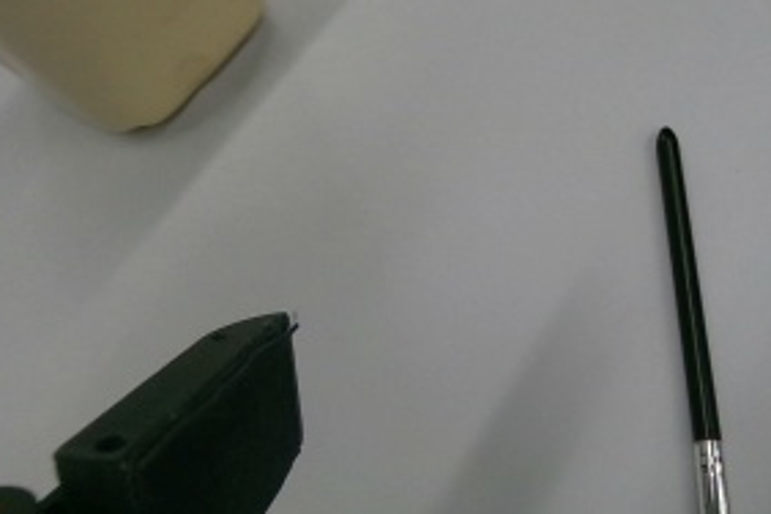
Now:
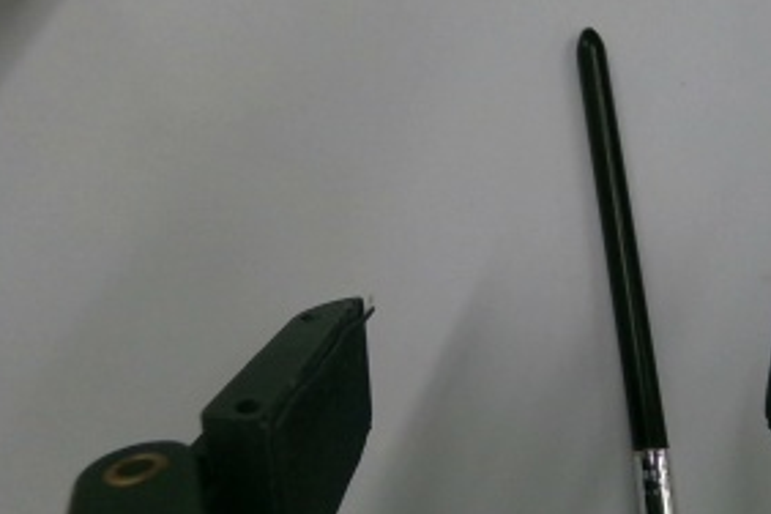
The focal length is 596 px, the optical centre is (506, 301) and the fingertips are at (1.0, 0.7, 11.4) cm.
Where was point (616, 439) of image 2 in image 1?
[678, 435]
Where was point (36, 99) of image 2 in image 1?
[246, 158]
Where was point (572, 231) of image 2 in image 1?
[648, 275]
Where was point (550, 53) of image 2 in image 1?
[635, 144]
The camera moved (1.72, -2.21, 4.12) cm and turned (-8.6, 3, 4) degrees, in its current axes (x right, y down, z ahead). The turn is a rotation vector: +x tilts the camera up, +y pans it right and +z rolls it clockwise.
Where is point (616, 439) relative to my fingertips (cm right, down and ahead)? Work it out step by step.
Same point in image 1: (678, 435)
Lens distortion: small
With the camera's turn undone = (678, 435) rotated by (8.6, -3, -4) degrees = (647, 332)
Parallax in y = 332 - 439 = -107 px
Pixels from centre = 332 - 301 = 31 px
Depth = (focal length × move down - pixels from centre × move ahead) / parallax = (596 × (-2.21) - 31 × 4.12) / (-107) = (-1317.16 - 127.72) / (-107) = -1444.88 / (-107) = 13.5 cm
Right of the camera = (x - centre x) × depth / focal length = (616 - 506) × 13.5 / 596 = 2.5 cm
Down from the camera = (y - centre y) × depth / focal length = (439 - 301) × 13.5 / 596 = 3.1 cm
Offset = (right, down, depth) - fingertips = (2.5, 3.1, 13.5) - (1.0, 0.7, 11.4) = (1.5, 2.4, 2.1) cm
Between the fingers? no
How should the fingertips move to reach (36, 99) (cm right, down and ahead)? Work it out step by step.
Same point in image 1: (246, 158)
Lens distortion: small
With the camera's turn undone = (246, 158) rotated by (8.6, -3, -4) degrees = (181, 75)
Parallax in x = 181 - 36 = 145 px
Pixels from centre = 181 - 506 = -325 px
Depth = (focal length × move right - pixels from centre × move ahead) / parallax = (596 × 1.72 - (-325) × 4.12) / 145 = (1025.12 - (-1339)) / 145 = 2364.12 / 145 = 16.3 cm
Right of the camera ≈ -13.0 cm
Down from the camera ≈ -5.6 cm
Offset = (right, down, depth) - fingertips = (-13.0, -5.6, 16.3) - (1.0, 0.7, 11.4) = (-14.0, -6.3, 4.9) cm
Between the fingers? no
